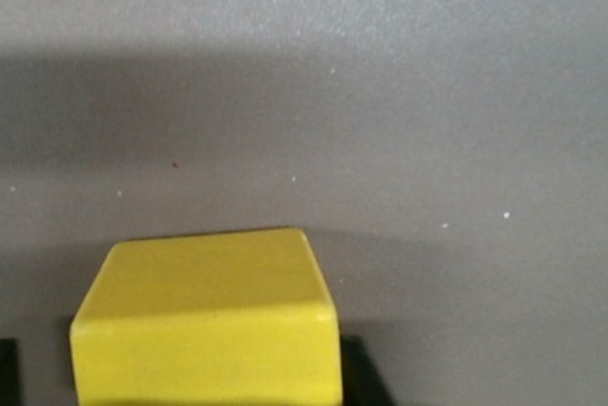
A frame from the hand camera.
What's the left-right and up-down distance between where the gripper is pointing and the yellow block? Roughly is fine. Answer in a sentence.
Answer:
Move the gripper 1 centimeter right and 3 centimeters up.
